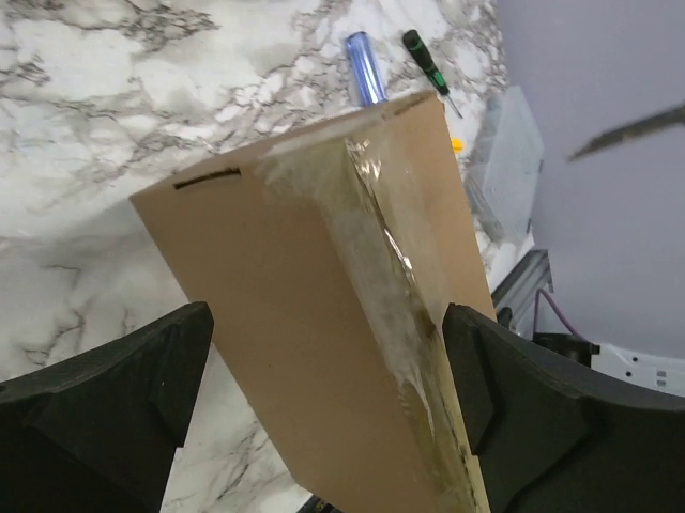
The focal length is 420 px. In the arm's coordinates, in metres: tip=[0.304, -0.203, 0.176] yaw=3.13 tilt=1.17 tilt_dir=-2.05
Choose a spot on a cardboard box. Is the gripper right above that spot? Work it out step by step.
Cardboard box: at (324, 239)
Where the gripper would land: (144, 307)
Offset right in the image ≈ 0.001 m
Offset up in the image ≈ 0.027 m
Image right, in the arm's axes = (cos(yaw), sin(yaw)) = (cos(3.13), sin(3.13)) = (-1.000, 0.012)
Image up, in the arm's axes = (-sin(yaw), cos(yaw)) = (-0.012, -1.000)
Move = offset right · image right + offset up · image up = 0.001 · (-1.000, 0.012) + 0.027 · (-0.012, -1.000) = (-0.001, -0.027) m
Goal = tip + move = (0.304, -0.203) + (-0.001, -0.027) = (0.303, -0.230) m
Distance to move = √((-0.001)² + (-0.027)²) = 0.027 m
Lined up (within 0.02 m)? 0.027 ≥ 0.02, so no
